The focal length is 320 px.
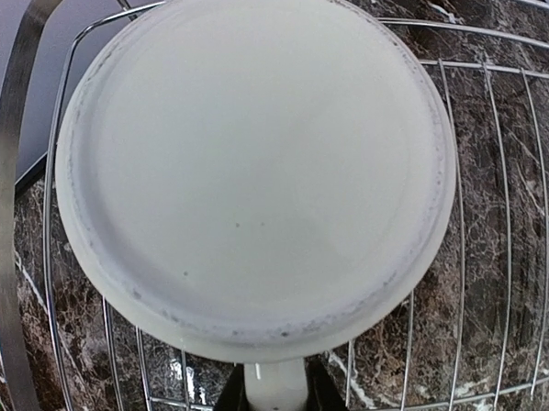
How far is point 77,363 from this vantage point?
0.192m

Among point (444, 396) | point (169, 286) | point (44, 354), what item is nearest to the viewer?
point (169, 286)

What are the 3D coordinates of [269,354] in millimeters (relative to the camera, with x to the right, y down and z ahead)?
(-1, 33, 64)

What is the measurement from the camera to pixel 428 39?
0.175 metres

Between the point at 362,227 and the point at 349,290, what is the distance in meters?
0.014

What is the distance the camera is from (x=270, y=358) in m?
0.065

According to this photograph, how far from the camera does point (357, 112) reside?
7.2cm

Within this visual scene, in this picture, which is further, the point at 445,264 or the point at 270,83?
the point at 445,264

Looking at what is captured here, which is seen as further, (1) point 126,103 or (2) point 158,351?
(2) point 158,351

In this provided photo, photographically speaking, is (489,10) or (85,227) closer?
(85,227)

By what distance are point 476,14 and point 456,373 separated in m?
0.252

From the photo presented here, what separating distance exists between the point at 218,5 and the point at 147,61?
2.5cm

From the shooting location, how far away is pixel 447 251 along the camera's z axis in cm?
16.6

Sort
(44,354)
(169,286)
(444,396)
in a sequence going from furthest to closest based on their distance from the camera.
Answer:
(44,354)
(444,396)
(169,286)

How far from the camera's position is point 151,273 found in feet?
0.222

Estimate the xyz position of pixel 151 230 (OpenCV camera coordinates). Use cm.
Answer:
(-2.9, 0.6, 7.0)

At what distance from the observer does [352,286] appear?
0.216 ft

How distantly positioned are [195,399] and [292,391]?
146 millimetres

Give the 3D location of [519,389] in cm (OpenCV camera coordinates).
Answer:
(17.4, 13.0, 14.9)

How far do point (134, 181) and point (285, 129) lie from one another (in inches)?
1.51

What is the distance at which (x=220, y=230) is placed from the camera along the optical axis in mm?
70

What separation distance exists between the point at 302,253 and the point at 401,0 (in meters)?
0.209

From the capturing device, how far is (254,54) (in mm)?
73
